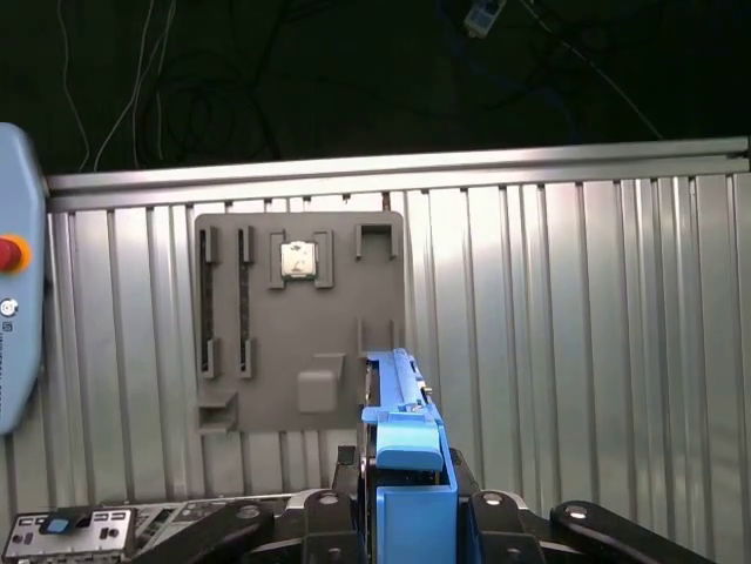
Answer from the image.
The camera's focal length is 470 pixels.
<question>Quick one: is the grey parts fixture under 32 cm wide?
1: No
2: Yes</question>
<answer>2</answer>
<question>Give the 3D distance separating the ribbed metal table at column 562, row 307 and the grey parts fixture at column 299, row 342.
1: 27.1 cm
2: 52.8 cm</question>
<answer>1</answer>
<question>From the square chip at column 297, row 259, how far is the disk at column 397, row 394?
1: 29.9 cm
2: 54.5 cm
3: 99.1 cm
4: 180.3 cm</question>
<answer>1</answer>
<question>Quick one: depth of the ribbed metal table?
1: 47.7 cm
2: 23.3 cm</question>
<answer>1</answer>
